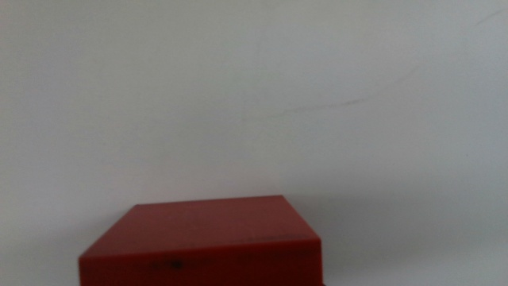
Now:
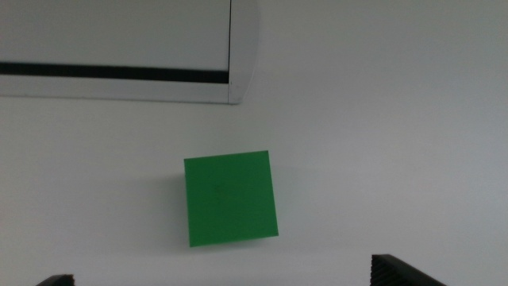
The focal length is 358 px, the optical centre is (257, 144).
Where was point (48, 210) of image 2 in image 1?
out of view
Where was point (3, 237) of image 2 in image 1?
out of view
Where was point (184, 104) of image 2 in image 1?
out of view
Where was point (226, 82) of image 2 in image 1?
out of view
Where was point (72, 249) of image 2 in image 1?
out of view
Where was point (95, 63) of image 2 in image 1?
out of view
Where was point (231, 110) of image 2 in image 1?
out of view
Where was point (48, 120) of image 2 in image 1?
out of view
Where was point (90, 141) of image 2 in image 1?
out of view
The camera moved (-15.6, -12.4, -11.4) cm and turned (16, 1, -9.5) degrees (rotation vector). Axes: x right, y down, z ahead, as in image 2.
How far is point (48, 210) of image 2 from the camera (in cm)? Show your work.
Match in image 1: out of view, so can't triangulate
Estimated depth ≈ 25.4 cm
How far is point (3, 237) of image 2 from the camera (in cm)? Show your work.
Match in image 1: out of view, so can't triangulate
Estimated depth ≈ 25.1 cm
